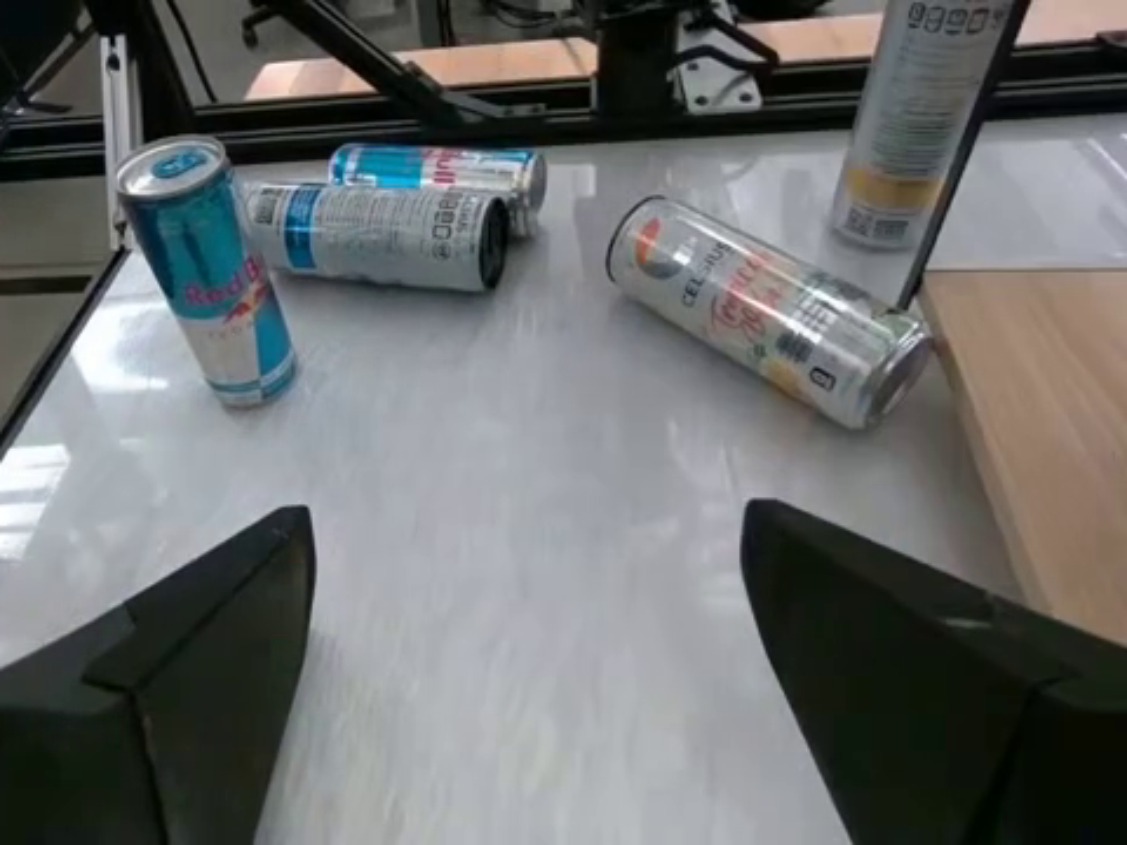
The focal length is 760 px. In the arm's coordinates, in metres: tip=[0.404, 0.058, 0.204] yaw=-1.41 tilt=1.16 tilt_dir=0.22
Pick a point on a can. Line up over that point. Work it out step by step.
Can: at (829, 343)
Where the gripper would land: below the image
Gap right in the image ≈ 0.137 m
Gap up in the image ≈ 0.197 m
Image right, in the arm's axes = (cos(yaw), sin(yaw)) = (cos(-1.41), sin(-1.41)) = (0.160, -0.987)
Image up, in the arm's axes = (-sin(yaw), cos(yaw)) = (0.987, 0.160)
Move = gap right * image right + gap up * image up = 0.137 * (0.160, -0.987) + 0.197 * (0.987, 0.160) = (0.216, -0.104) m
Goal = tip + move = (0.404, 0.058) + (0.216, -0.104) = (0.620, -0.046) m
Distance to move = sqrt(0.216^2 + (-0.104)^2) = 0.240 m
Already lined up (within 0.02 m)? 0.240 >= 0.02, so no
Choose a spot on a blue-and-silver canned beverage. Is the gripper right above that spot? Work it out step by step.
Blue-and-silver canned beverage: at (179, 198)
Where the gripper would land: below the image
Gap right in the image ≈ -0.139 m
Gap up in the image ≈ 0.237 m
Image right, in the arm's axes = (cos(yaw), sin(yaw)) = (cos(-1.41), sin(-1.41)) = (0.160, -0.987)
Image up, in the arm's axes = (-sin(yaw), cos(yaw)) = (0.987, 0.160)
Move = gap right * image right + gap up * image up = -0.139 * (0.160, -0.987) + 0.237 * (0.987, 0.160) = (0.212, 0.175) m
Goal = tip + move = (0.404, 0.058) + (0.212, 0.175) = (0.616, 0.233) m
Distance to move = sqrt(0.212^2 + 0.175^2) = 0.275 m
Lined up (within 0.02 m)? 0.275 >= 0.02, so no
